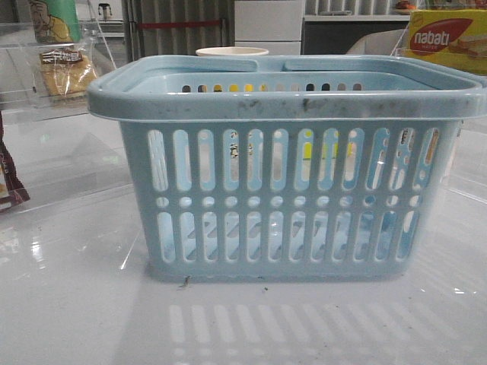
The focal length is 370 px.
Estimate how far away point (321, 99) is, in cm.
25.3
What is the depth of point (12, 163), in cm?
48.1
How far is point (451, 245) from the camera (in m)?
0.406
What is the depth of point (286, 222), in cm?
31.9
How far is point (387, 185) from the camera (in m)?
0.307
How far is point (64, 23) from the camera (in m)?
0.579
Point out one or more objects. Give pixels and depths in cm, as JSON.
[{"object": "grey sofa chair", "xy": [385, 42], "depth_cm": 162.6}, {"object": "orange corn snack box", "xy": [431, 150], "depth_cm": 29.4}, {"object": "yellow nabati wafer box", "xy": [455, 36], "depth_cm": 58.6}, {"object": "clear acrylic display shelf", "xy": [459, 48], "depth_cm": 58.3}, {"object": "green yellow cartoon can", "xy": [52, 21], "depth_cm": 57.1}]
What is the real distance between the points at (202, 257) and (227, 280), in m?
0.040
